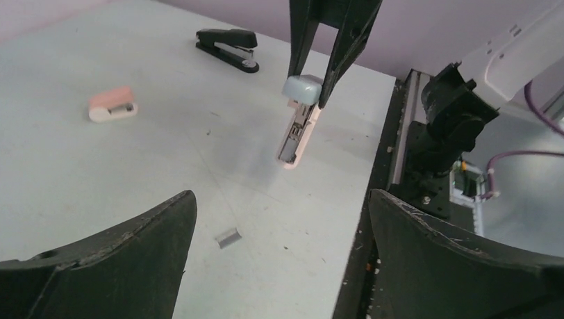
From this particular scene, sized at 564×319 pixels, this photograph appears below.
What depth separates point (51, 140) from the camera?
0.410 meters

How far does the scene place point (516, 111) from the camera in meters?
0.622

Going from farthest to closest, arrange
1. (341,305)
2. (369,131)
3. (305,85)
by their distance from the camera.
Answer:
1. (369,131)
2. (341,305)
3. (305,85)

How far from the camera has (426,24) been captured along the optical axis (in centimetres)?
62.3

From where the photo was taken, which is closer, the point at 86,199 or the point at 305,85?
the point at 305,85

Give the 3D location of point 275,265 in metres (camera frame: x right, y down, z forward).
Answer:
(-0.007, 0.118, 0.330)

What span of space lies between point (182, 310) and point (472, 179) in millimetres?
448

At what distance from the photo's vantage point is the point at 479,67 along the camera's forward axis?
1.127 ft

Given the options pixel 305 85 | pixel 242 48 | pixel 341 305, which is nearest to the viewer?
pixel 305 85

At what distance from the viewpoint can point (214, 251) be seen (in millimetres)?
332

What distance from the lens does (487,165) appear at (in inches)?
19.09

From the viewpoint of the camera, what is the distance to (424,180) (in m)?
0.433

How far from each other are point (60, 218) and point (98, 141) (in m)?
0.125

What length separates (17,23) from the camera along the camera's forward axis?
0.562m

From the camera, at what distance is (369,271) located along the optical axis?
342 millimetres

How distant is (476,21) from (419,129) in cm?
27.7

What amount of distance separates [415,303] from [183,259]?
0.307 ft

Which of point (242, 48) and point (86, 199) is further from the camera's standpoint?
point (242, 48)

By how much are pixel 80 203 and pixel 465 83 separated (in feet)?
1.584

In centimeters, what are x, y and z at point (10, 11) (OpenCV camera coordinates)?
(-49.2, -26.8, 54.6)

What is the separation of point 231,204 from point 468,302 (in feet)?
1.072

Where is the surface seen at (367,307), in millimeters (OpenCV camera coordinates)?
(91, 156, 312)

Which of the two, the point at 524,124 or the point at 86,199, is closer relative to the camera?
the point at 86,199
